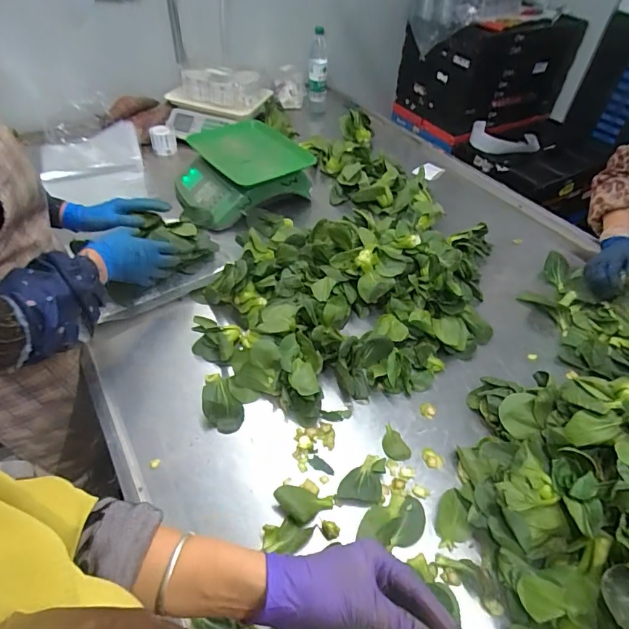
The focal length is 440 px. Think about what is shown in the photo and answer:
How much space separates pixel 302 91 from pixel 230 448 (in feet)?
4.303

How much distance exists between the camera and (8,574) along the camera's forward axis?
0.605 feet

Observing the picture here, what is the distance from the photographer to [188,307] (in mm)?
839

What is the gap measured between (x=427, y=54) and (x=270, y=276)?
1.339 m

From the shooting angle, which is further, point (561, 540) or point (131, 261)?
point (131, 261)

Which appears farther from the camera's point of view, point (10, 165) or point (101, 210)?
point (101, 210)

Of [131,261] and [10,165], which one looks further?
[131,261]

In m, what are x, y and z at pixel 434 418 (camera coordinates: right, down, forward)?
(0.189, 0.165, 0.691)

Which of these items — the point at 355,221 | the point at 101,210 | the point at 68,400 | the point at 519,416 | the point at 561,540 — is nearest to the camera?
the point at 561,540

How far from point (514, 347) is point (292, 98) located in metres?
1.124

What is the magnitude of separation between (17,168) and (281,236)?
50.3cm

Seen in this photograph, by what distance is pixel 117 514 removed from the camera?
35.9 centimetres

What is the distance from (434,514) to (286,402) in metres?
0.263

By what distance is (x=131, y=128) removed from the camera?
117.6 cm

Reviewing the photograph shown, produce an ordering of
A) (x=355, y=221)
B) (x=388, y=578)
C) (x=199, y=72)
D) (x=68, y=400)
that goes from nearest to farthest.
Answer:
(x=388, y=578) < (x=68, y=400) < (x=355, y=221) < (x=199, y=72)

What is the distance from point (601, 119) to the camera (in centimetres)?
187.3

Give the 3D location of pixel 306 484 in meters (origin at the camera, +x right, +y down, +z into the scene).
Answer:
(-0.011, 0.237, 0.607)

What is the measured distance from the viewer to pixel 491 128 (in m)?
1.848

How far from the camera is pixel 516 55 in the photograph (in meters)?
1.666

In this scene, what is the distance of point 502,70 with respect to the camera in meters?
1.681

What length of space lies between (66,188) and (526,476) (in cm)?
114.8

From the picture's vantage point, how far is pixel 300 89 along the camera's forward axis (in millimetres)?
1530

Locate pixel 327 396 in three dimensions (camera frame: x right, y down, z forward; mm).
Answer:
(21, 133, 704)
